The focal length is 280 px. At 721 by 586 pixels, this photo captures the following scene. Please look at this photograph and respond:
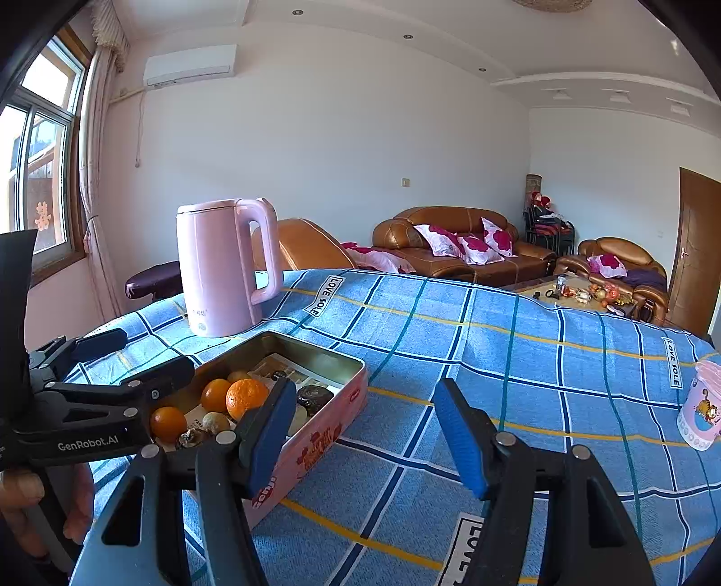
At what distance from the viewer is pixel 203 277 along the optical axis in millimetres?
378

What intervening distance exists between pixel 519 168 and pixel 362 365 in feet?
14.62

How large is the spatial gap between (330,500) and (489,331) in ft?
0.97

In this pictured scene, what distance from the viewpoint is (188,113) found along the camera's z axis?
4.775 ft

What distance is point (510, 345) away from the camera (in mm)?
339

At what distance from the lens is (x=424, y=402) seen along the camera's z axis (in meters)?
0.27

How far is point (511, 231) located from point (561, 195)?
128.6 cm

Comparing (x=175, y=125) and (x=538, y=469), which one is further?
(x=175, y=125)

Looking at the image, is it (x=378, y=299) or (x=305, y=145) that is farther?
(x=305, y=145)

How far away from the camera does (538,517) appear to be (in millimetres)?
134

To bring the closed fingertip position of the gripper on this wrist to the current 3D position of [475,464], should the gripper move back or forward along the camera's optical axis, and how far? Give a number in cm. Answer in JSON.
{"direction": "back", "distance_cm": 5.4}

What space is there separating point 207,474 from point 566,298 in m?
1.90

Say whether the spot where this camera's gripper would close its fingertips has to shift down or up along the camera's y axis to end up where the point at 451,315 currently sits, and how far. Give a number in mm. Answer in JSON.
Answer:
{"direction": "up", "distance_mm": 29}

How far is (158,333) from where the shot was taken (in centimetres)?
39.3

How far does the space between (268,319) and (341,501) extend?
346 mm

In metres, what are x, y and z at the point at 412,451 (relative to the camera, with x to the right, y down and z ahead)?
(0.042, 0.123, 0.216)

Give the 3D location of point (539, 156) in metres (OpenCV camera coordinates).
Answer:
(2.767, -2.426, 3.216)

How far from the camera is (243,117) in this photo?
1694mm

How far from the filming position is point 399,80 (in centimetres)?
214.0

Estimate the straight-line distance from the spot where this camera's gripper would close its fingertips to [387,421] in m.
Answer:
0.14

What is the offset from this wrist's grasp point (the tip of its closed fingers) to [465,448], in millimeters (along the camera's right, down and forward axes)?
(36, 13, -43)

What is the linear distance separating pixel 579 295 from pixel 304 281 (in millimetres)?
1752

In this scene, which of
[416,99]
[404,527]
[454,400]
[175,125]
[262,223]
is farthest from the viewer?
[416,99]

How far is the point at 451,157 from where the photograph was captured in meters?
2.75

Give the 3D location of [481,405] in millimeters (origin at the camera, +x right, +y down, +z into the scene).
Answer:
(124, 101, 262)

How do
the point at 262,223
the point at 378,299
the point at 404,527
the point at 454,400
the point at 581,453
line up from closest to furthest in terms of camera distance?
the point at 581,453
the point at 454,400
the point at 404,527
the point at 262,223
the point at 378,299
